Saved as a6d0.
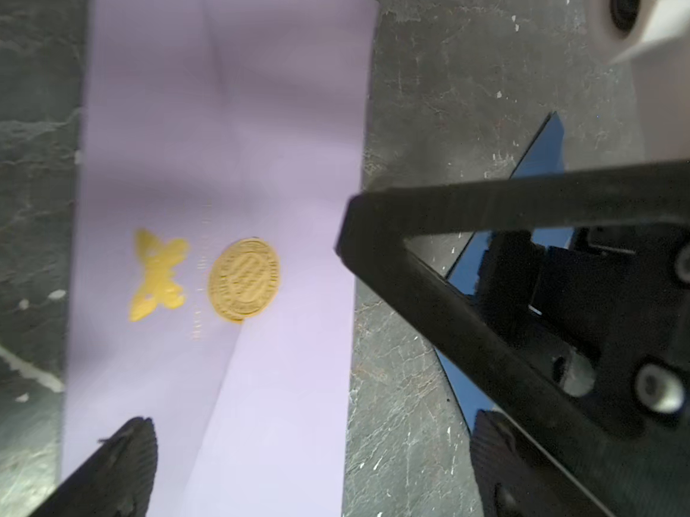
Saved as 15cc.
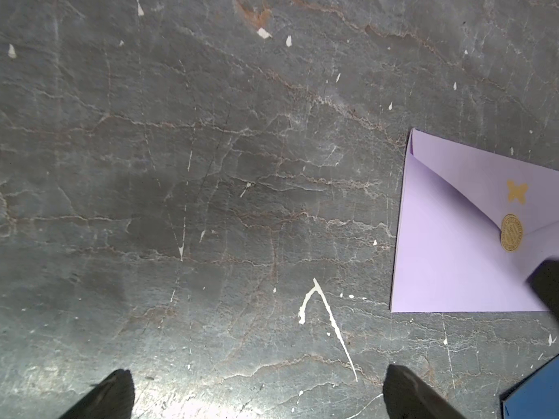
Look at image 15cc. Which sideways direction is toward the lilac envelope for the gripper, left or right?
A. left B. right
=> B
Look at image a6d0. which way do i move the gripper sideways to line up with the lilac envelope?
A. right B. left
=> B
